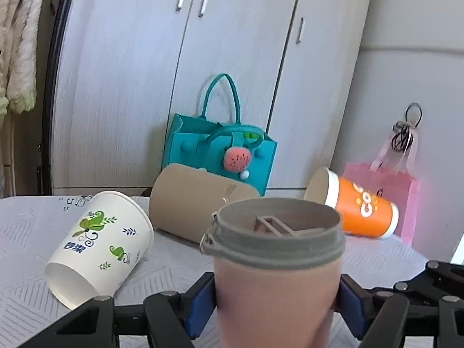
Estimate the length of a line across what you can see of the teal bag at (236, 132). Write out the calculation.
True size: about 29.0 cm
Edges: (174, 115), (276, 143)
Size in the image = sqrt((276 - 174)^2 + (143 - 115)^2) = 106 px
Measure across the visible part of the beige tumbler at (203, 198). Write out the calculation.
True size: about 7.0 cm
Edges: (191, 240), (211, 173)
Size in the image = sqrt((211 - 191)^2 + (240 - 173)^2) = 70 px
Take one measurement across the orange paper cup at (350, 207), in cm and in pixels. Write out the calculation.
True size: about 14.7 cm
Edges: (308, 185), (394, 231)
Size in the image = sqrt((394 - 308)^2 + (231 - 185)^2) = 98 px
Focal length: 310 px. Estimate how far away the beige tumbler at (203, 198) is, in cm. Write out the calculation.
Depth = focal length * true size / size in the image = 310 * 7.0 / 70 = 31.0 cm
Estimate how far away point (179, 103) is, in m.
0.824
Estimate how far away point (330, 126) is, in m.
1.173
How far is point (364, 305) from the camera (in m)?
0.107
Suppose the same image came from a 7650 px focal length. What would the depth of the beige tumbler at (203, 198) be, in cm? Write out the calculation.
Depth = focal length * true size / size in the image = 7650 * 7.0 / 70 = 765.0 cm
